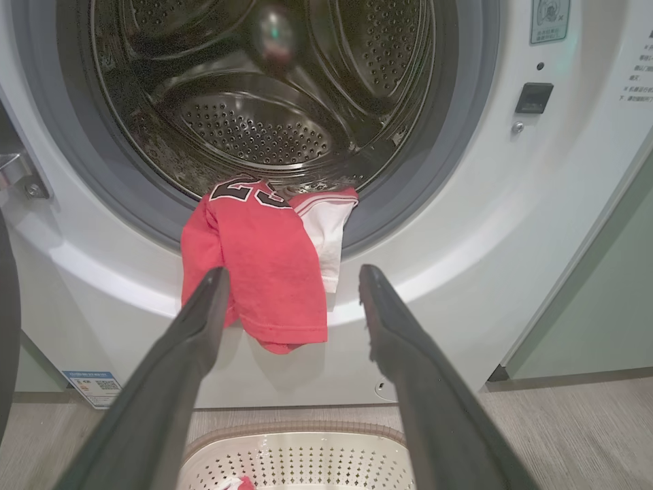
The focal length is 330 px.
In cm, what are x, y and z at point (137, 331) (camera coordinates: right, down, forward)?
(-21.9, 10.0, 37.3)

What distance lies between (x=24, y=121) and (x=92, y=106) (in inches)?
2.15

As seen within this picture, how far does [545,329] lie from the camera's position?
1.449ft

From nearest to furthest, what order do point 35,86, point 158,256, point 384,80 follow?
point 35,86 < point 158,256 < point 384,80

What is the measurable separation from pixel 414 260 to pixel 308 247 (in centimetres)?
11.5

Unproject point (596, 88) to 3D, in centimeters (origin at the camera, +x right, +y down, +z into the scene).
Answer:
(19.2, -11.1, 24.0)

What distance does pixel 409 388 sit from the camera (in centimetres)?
7.3

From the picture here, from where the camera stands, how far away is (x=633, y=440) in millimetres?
539

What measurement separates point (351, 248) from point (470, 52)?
190 millimetres

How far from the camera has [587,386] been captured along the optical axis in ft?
1.990

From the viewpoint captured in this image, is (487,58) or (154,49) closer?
(487,58)

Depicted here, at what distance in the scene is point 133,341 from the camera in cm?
38.7

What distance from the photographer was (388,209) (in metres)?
0.316

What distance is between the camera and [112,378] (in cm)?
44.2

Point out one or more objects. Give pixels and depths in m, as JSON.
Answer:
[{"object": "jersey", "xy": [265, 272], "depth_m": 0.317}, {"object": "grey gasket", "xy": [88, 163], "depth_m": 0.259}]

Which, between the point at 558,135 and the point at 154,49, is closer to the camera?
the point at 558,135

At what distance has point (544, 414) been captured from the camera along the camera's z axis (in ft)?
1.832

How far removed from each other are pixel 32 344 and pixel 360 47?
62.8 centimetres
